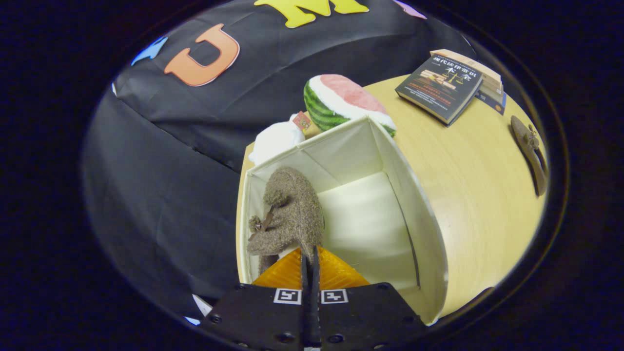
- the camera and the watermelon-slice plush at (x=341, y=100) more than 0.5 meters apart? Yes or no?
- No.
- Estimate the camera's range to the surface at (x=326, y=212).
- 0.295 meters.
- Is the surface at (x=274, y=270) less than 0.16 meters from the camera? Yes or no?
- Yes.
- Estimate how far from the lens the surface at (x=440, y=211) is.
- 0.201 meters.
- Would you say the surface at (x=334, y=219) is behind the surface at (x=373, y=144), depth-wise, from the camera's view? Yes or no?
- Yes.
